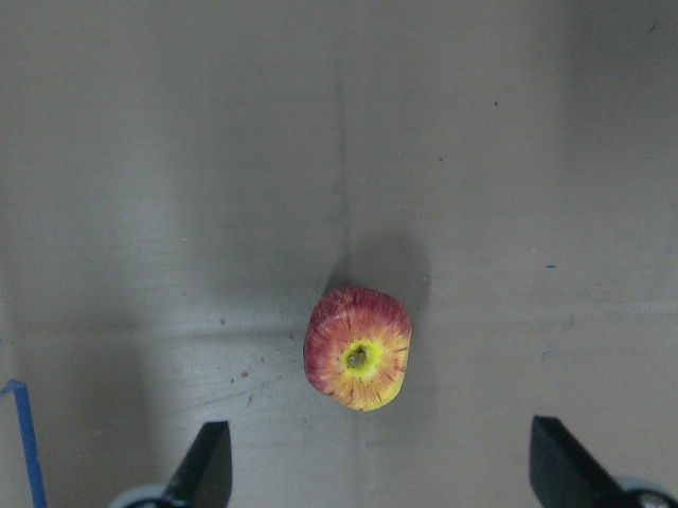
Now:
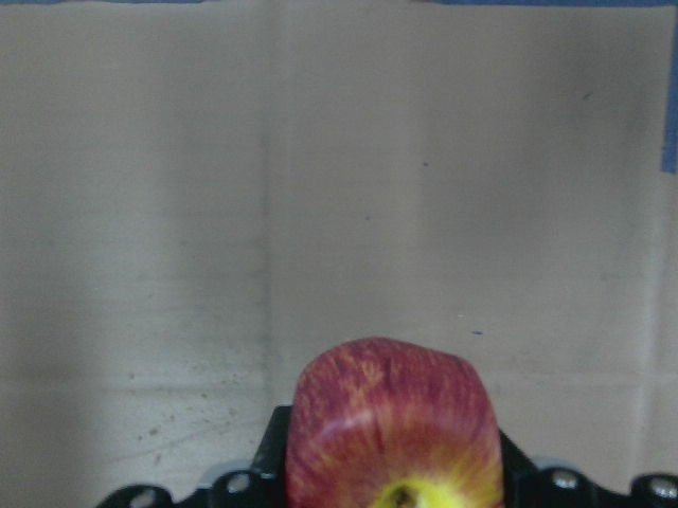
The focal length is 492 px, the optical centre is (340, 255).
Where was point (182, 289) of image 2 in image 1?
[267, 236]
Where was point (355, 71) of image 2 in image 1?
[426, 15]
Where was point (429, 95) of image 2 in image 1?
[498, 35]
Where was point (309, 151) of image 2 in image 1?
[384, 97]
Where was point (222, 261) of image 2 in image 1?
[304, 208]
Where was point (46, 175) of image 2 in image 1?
[133, 132]
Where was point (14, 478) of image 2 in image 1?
[115, 424]
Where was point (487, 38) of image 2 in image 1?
out of view
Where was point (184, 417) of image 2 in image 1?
[273, 359]
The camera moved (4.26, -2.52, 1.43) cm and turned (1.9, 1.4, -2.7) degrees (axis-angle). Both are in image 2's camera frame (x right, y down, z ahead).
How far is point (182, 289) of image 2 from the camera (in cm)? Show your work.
Match in image 1: (267, 236)
Lens distortion: small
Corrected for the turn = (267, 236) rotated by (-1.9, -1.4, 2.7) degrees = (255, 249)
Disparity in x = 255 − 182 = 73 px
Pixels from centre = 255 − 340 = -85 px
Depth = (focal length × move right − pixels from centre × move ahead) / disparity = (492 × 4.26 − (-85) × 1.43) / 73 = (2095.92 − (-121.55)) / 73 = 2217.47 / 73 = 30.4 cm
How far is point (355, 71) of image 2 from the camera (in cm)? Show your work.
Match in image 1: (426, 15)
Lens distortion: small
Corrected for the turn = (426, 15) rotated by (-1.9, -1.4, 2.7) degrees = (423, 40)
Disparity in x = 423 − 355 = 68 px
Pixels from centre = 423 − 340 = 83 px
Depth = (focal length × move right − pixels from centre × move ahead) / disparity = (492 × 4.26 − 83 × 1.43) / 68 = (2095.92 − 118.69) / 68 = 1977.23 / 68 = 29.1 cm
